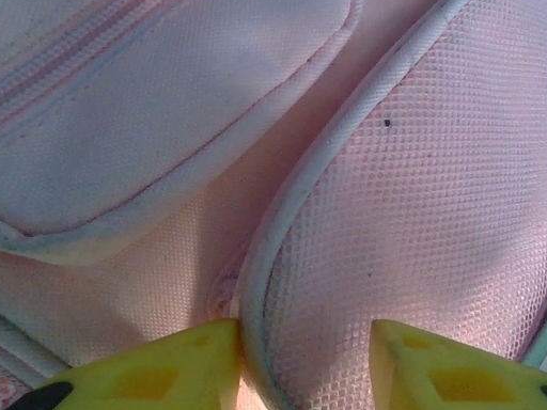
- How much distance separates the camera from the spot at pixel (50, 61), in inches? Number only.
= 3.6
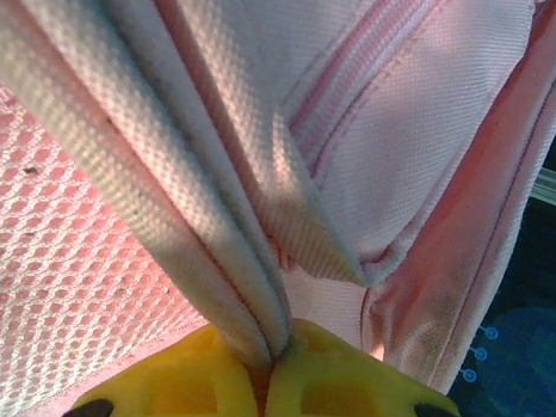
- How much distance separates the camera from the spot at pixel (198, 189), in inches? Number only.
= 2.6
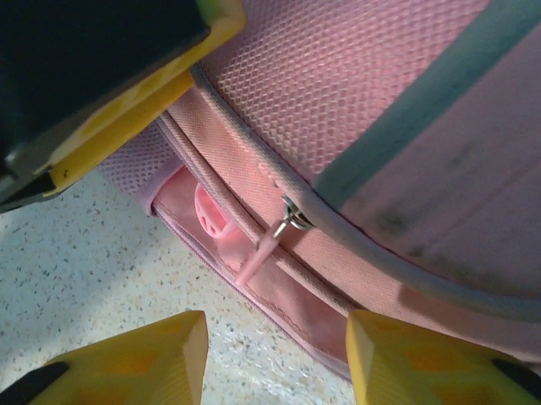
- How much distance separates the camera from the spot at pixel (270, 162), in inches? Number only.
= 3.3
